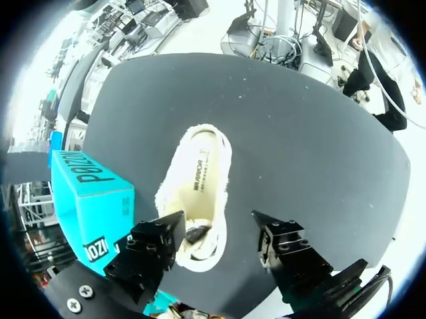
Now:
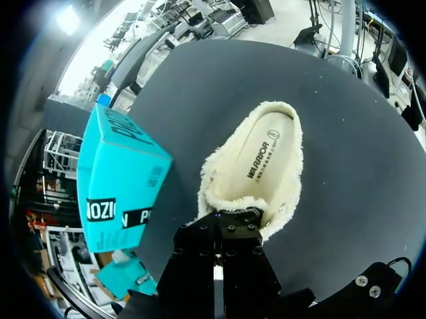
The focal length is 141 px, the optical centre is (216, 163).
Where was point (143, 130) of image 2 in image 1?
[101, 165]
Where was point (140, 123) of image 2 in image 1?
[97, 158]
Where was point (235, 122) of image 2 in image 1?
[174, 143]
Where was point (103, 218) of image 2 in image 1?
[101, 255]
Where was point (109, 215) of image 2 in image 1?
[104, 251]
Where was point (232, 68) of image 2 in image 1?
[163, 88]
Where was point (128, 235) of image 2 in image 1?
hidden
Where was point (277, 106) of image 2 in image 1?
[201, 129]
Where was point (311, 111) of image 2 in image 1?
[238, 117]
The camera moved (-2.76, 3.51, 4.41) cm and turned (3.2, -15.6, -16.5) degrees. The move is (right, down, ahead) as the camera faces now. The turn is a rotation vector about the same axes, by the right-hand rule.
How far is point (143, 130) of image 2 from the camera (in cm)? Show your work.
Match in image 1: (101, 165)
Lens distortion: too large to triangulate
Depth by eye ≈ 37.0 cm
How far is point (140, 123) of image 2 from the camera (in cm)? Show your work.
Match in image 1: (97, 158)
Lens distortion: too large to triangulate
Depth by eye ≈ 38.9 cm
